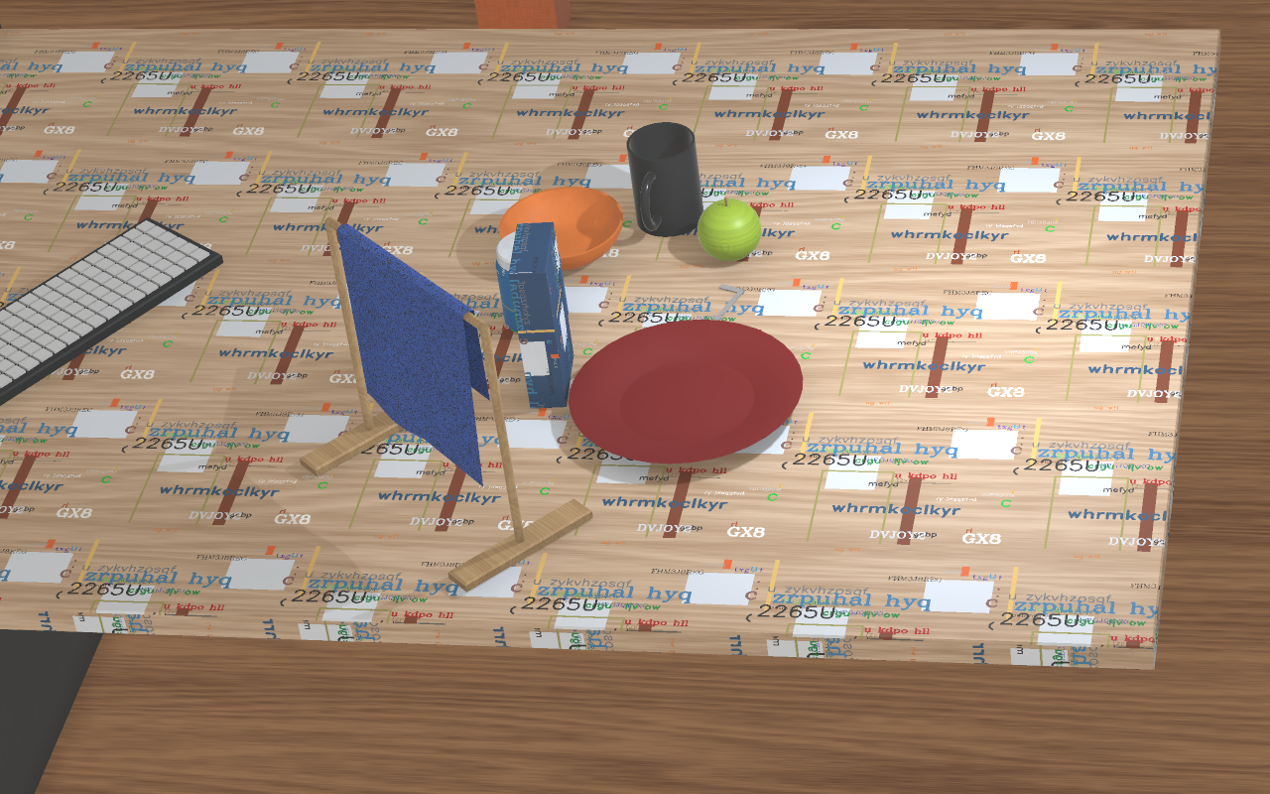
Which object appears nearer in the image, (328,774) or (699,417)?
(699,417)

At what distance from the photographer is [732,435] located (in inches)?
153.74

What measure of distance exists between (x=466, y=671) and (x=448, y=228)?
0.920 meters

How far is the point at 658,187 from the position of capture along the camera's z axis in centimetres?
417.4

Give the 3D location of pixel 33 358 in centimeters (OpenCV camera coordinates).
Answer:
(-65.5, -4.2, 413.6)

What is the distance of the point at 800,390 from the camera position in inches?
154.84

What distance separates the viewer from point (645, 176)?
4.156 metres

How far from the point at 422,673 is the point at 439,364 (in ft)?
4.409

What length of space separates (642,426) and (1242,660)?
123.6 cm

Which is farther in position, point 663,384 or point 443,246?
point 443,246

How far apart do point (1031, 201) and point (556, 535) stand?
28.79 inches

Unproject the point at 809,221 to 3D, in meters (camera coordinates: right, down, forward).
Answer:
(0.193, -0.194, 4.207)

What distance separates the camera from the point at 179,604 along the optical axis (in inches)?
149.64

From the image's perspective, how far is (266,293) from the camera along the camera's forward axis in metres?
4.215

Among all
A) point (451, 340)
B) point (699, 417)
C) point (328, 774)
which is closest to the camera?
point (451, 340)

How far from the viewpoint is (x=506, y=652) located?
503.3 centimetres

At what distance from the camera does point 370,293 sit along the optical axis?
3794mm
